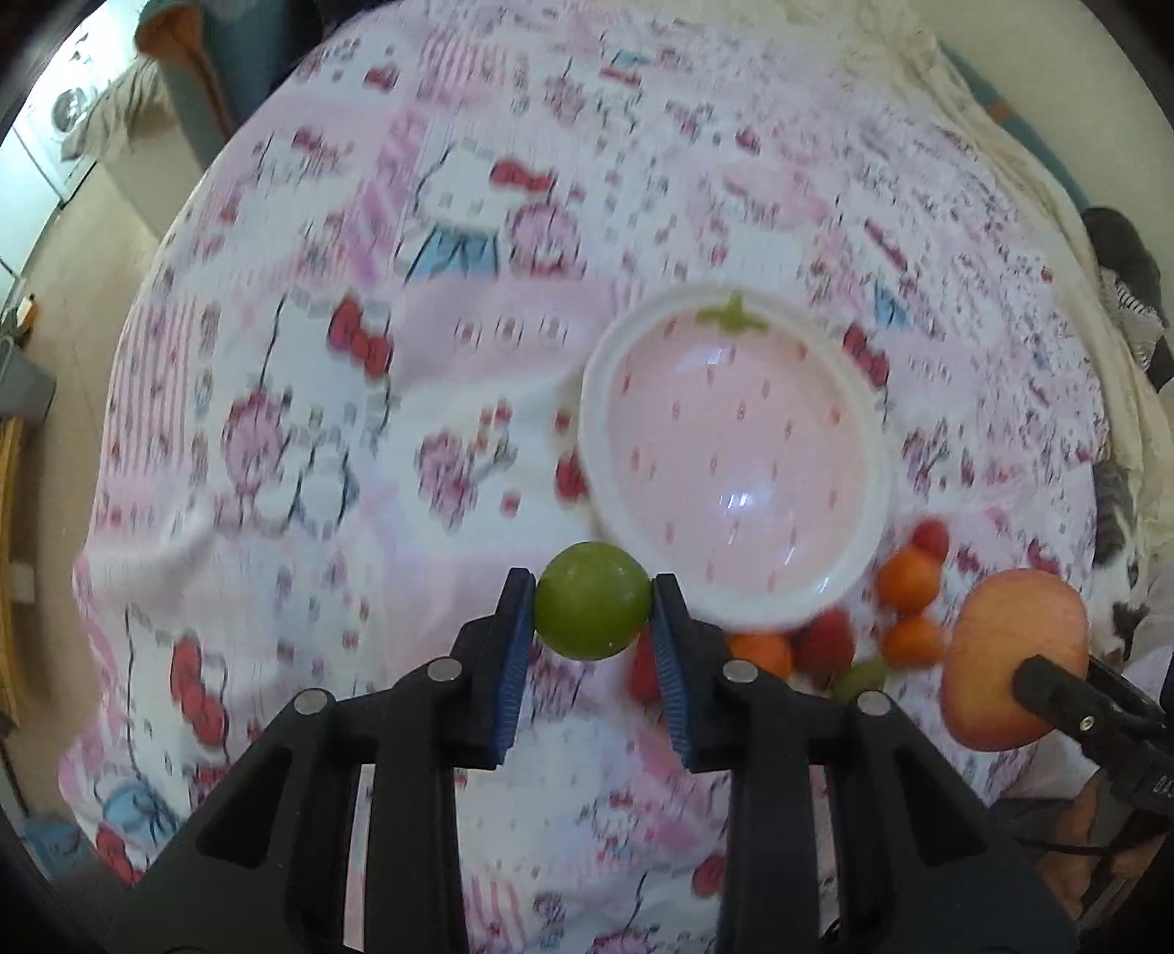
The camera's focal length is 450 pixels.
If you ran np.fliplr on the photo, which side would the green grape at pixel (859, 679) appear on, left or right?
=> left
Does nudging the green grape at pixel (859, 679) on its right side, as the camera sees it, move it farther or closer, relative to the round green fruit at pixel (591, 600)?
=> closer
If the hand sits mid-frame, which side of it, right or left, has more room to spare because of the pink Hello Kitty cover at pixel (367, 368)?
=> right
